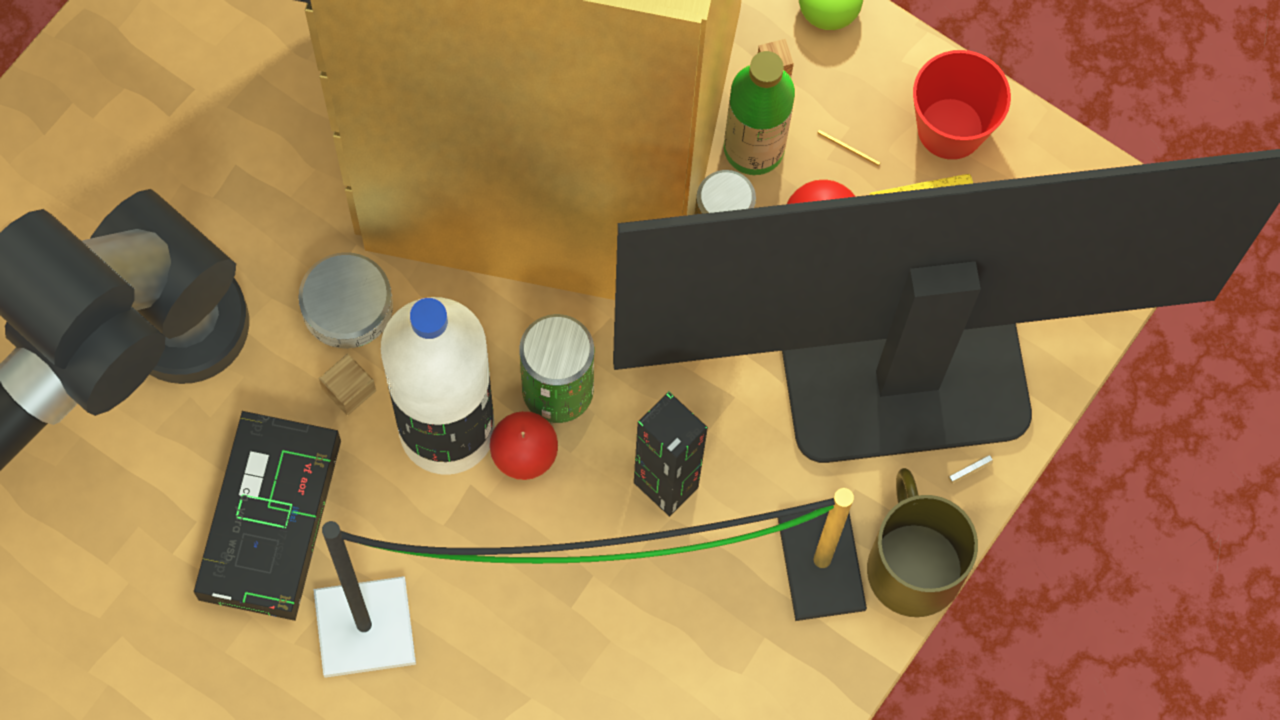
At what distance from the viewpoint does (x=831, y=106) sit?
2540mm

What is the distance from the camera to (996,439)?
7.964 ft

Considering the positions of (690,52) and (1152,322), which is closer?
(690,52)

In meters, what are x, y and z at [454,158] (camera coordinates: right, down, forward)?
(-0.156, -0.169, 2.223)

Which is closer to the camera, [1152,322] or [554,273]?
[554,273]

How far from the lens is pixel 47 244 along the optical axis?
212.8 centimetres

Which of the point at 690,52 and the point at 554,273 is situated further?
the point at 554,273

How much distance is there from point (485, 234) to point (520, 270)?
8.1 cm

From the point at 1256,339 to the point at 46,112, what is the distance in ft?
5.474

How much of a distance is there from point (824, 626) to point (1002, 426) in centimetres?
25.0

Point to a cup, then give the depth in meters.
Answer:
(959,102), 2.540 meters

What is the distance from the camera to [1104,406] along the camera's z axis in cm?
341.9

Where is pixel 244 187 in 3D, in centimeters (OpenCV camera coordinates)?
(-37.3, -16.3, 250.1)

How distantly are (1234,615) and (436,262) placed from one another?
4.391 ft

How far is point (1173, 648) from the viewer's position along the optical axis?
3319mm

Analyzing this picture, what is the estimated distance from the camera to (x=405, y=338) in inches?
85.31

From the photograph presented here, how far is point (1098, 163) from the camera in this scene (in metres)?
2.527

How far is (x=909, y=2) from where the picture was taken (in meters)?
3.597
